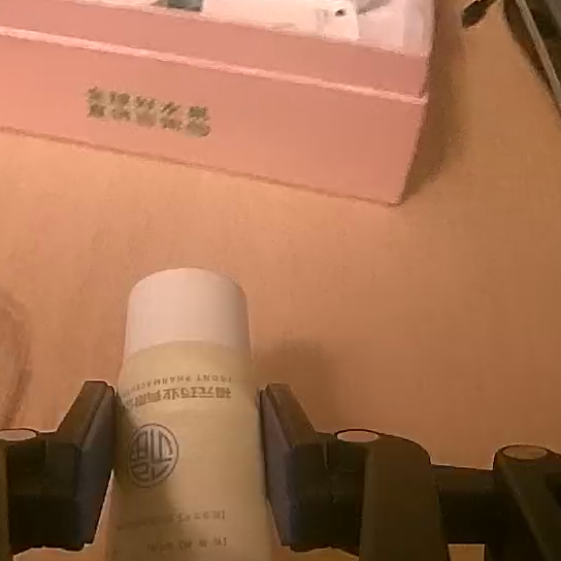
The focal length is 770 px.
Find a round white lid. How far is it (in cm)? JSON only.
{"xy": [187, 301], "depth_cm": 14.2}
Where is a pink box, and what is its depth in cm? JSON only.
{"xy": [325, 114], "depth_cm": 27.2}
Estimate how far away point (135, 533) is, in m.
0.111
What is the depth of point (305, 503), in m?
0.094
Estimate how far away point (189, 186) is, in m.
0.300
